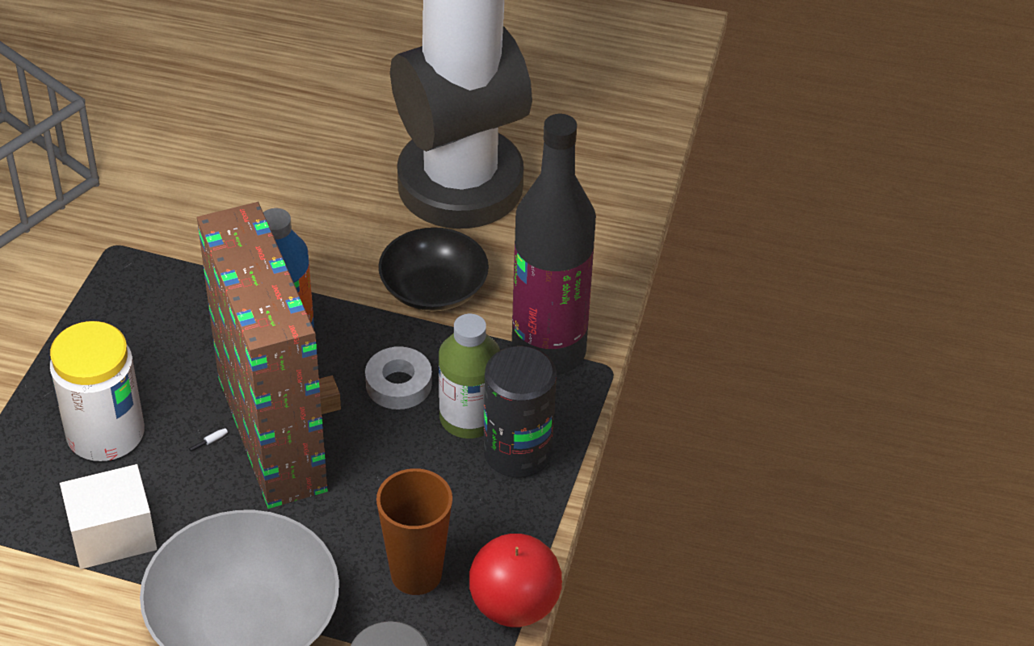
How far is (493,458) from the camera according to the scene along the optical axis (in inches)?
74.32

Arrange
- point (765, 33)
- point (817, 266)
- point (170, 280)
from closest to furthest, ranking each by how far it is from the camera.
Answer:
point (170, 280)
point (817, 266)
point (765, 33)

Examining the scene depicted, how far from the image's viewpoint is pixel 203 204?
2140 millimetres

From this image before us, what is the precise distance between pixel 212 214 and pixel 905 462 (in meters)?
1.29

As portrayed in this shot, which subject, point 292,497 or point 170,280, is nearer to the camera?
point 292,497

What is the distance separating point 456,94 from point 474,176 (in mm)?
126

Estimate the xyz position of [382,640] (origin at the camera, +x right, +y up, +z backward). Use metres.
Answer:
(-0.111, -0.263, -1.644)

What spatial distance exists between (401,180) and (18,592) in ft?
2.00

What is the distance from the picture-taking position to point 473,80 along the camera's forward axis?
2.00 meters

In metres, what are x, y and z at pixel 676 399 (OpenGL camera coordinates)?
(0.227, -0.109, -2.834)

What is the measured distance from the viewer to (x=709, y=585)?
2618mm

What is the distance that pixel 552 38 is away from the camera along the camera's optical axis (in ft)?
7.68

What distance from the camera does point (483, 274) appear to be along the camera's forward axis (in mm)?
2043

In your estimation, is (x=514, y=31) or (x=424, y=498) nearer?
(x=424, y=498)

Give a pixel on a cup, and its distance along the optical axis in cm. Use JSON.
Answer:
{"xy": [418, 543], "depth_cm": 173.4}

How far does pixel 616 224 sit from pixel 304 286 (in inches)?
14.53

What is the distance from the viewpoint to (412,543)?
173.2 centimetres

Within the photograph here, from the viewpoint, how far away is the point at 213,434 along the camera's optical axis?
191.6 cm
